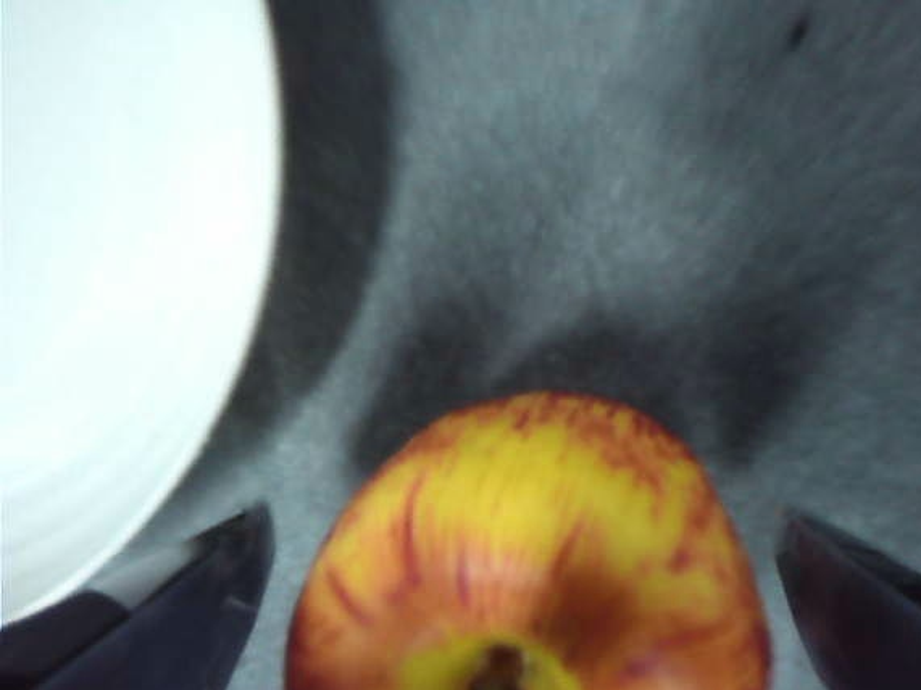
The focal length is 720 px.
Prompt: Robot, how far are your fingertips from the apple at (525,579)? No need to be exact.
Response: 46 mm.

